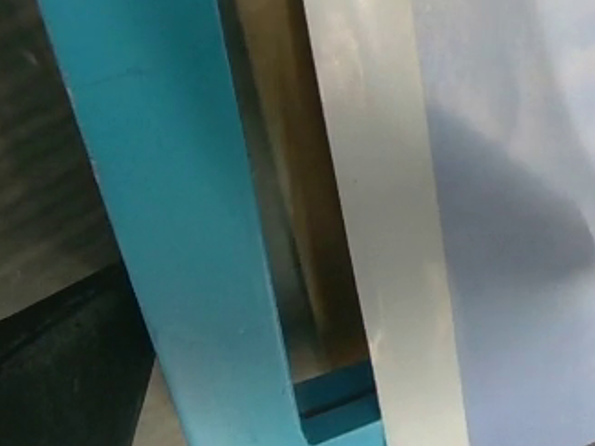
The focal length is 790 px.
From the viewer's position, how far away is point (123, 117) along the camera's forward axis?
0.105m

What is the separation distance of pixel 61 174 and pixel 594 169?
0.103 meters

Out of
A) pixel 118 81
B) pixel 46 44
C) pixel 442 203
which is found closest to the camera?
pixel 118 81

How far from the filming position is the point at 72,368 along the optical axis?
0.116 m

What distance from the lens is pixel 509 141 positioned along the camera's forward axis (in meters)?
0.147

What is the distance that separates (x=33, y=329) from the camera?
111mm

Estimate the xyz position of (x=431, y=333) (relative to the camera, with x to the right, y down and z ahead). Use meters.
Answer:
(0.027, 0.022, 0.158)

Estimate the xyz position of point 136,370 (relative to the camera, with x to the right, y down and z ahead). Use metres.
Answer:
(-0.027, 0.025, 0.141)

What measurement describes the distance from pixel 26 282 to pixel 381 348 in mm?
66

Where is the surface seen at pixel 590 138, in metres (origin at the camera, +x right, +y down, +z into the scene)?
(0.060, -0.017, 0.155)

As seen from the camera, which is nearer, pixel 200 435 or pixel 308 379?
pixel 200 435

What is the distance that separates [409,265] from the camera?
15.0cm

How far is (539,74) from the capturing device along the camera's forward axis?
0.463ft

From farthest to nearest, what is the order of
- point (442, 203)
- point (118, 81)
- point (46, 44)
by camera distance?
point (442, 203) > point (46, 44) > point (118, 81)

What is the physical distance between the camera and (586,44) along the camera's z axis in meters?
0.142

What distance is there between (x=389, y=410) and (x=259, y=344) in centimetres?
4.1

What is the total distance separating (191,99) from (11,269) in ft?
0.196

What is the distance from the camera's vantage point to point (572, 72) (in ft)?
0.473

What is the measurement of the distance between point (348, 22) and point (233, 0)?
0.018m

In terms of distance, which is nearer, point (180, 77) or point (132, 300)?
point (180, 77)

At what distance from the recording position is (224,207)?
4.61 inches

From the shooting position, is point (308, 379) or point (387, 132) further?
point (308, 379)

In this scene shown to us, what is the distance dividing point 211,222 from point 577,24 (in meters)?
0.076
